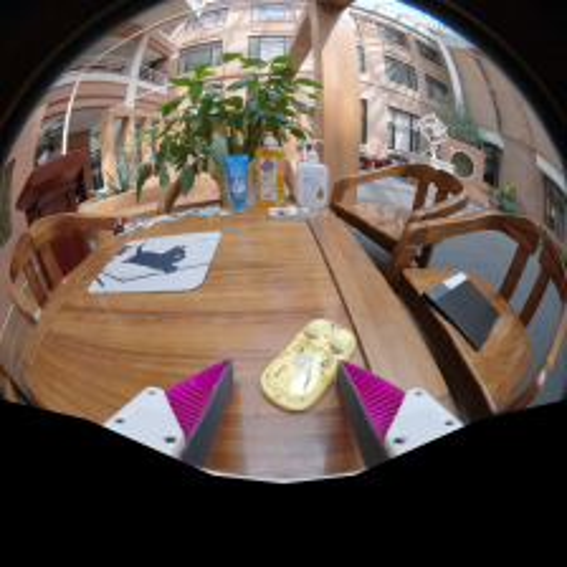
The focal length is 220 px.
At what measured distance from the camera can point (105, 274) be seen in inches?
13.35

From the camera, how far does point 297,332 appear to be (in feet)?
0.789

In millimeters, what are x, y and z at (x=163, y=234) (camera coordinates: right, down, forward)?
(-299, -121, 482)

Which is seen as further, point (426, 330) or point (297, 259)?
point (426, 330)

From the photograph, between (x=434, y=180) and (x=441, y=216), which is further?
(x=434, y=180)

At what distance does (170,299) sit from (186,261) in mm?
102

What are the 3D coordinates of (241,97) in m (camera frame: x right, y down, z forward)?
(-0.226, -0.996, 0.850)

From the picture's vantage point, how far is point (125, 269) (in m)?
0.352

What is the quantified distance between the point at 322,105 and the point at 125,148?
544.2cm

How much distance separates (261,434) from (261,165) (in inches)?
22.50

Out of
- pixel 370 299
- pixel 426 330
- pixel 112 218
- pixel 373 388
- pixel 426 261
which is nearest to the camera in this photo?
pixel 373 388

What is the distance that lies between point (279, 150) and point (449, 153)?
662.6 cm

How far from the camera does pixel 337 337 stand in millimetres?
219

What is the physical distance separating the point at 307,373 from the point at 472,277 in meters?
0.898

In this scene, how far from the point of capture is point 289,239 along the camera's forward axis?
433 millimetres

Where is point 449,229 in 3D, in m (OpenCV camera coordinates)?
(0.567, -0.184, 0.582)

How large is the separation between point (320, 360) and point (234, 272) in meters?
0.202

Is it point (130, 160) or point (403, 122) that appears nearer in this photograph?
point (130, 160)

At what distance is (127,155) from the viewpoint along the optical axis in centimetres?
380.7

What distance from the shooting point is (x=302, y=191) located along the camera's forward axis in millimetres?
571

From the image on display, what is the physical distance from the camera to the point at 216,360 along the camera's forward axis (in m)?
0.207

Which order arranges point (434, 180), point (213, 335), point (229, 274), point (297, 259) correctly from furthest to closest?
point (434, 180) → point (297, 259) → point (229, 274) → point (213, 335)

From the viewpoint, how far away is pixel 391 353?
0.210 meters
